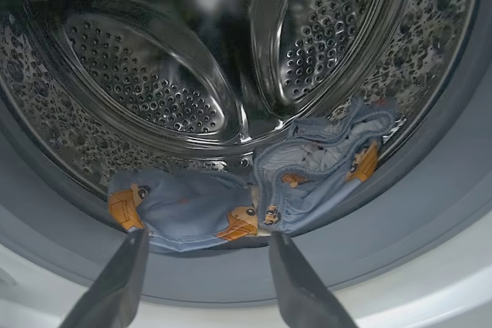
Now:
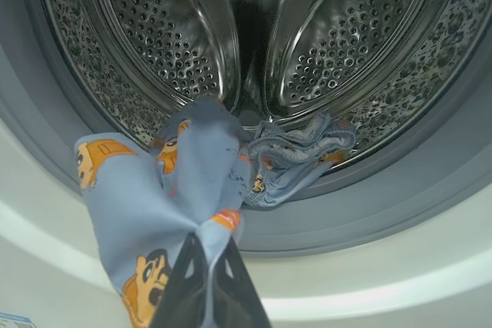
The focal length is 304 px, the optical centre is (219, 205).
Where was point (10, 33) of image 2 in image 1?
[15, 194]
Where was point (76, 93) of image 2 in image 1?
[91, 205]
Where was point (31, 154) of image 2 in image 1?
[69, 281]
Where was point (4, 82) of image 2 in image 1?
[24, 237]
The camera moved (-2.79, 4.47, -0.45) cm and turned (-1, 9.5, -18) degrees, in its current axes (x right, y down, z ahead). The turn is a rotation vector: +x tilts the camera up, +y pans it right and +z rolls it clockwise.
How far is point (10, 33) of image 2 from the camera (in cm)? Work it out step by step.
Same point in image 1: (15, 194)
Lens distortion: too large to triangulate
Depth ≈ 16.8 cm
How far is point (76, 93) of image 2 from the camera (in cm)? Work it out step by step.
Same point in image 1: (91, 205)
Lens distortion: small
With the camera's turn undone = (91, 205) rotated by (1, -9.5, 18) degrees = (35, 148)
Shift in y = 148 - 93 = 55 px
Pixels from centre = 148 - 205 = -57 px
Depth = (focal length · move down - pixels from centre · move ahead) / shift = (304 · 4.47 - (-57) · (-0.45)) / 55 = (1358.88 - 25.65) / 55 = 1333.23 / 55 = 24.2 cm
